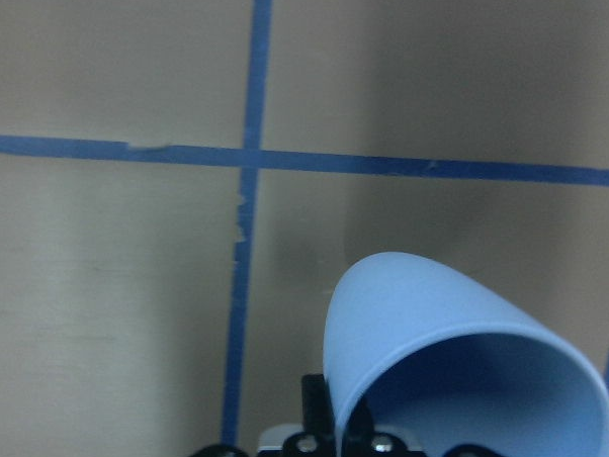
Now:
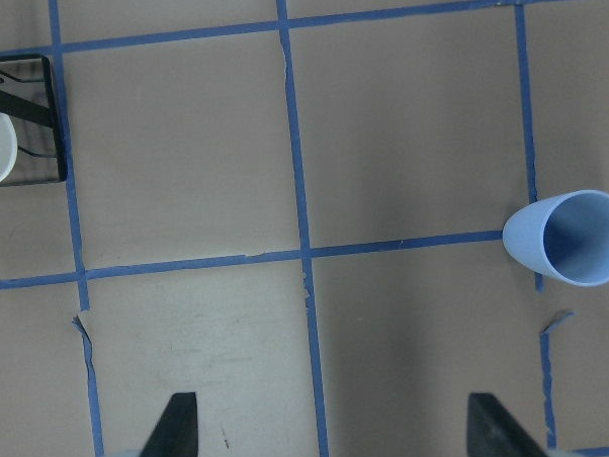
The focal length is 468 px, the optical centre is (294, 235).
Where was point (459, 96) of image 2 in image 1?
out of view
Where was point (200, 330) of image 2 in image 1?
out of view
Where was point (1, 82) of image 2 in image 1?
out of view
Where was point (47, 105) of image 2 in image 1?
out of view
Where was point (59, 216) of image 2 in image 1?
out of view
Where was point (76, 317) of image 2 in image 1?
out of view
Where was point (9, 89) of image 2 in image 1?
out of view
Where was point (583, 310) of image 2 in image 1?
hidden
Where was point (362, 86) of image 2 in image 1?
out of view
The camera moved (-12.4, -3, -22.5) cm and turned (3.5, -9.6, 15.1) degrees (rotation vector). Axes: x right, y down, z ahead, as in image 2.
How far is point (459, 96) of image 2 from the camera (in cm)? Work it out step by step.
Match in image 1: out of view, so can't triangulate
Depth ≈ 48.0 cm
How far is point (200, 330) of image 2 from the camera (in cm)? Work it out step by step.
Match in image 1: out of view, so can't triangulate
Depth ≈ 49.8 cm
